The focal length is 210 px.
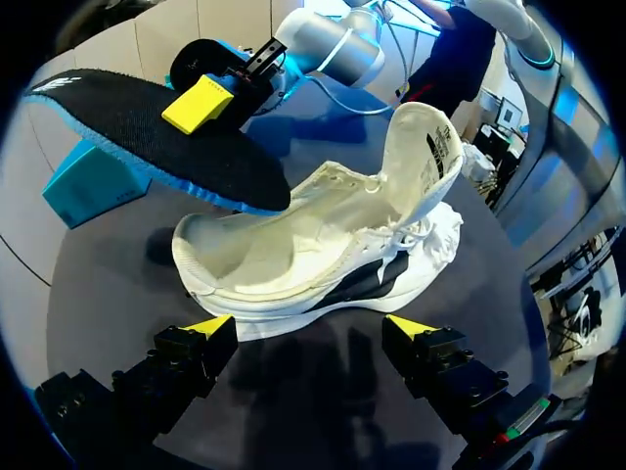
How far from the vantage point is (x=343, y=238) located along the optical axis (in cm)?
20.9

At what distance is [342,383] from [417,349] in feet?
0.40

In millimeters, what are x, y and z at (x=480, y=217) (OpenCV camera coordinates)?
(308, -40, 281)

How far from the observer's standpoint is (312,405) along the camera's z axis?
14.5 cm

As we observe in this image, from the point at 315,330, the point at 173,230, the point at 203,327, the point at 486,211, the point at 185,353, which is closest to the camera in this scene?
the point at 185,353

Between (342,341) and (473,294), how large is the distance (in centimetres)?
18.9

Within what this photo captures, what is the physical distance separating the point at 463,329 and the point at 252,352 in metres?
0.24

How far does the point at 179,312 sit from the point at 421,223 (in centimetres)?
24.8

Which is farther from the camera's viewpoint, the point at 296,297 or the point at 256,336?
the point at 256,336

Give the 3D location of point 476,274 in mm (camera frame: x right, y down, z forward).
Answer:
(235, 49, 221)

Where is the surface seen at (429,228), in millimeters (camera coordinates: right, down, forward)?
(85, -8, 130)

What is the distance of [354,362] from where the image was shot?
0.17 metres

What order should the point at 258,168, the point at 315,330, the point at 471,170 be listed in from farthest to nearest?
1. the point at 471,170
2. the point at 315,330
3. the point at 258,168

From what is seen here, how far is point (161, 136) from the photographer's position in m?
0.07

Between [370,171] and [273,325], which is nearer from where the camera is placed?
[273,325]

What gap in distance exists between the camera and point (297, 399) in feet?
0.48

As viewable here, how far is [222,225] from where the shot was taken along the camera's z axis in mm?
131

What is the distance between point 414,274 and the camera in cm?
16.8

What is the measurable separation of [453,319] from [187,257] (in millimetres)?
267

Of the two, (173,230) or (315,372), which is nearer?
(315,372)

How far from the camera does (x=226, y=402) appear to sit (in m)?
0.14

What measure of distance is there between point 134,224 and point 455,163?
0.40 metres

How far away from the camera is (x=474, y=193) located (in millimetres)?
318
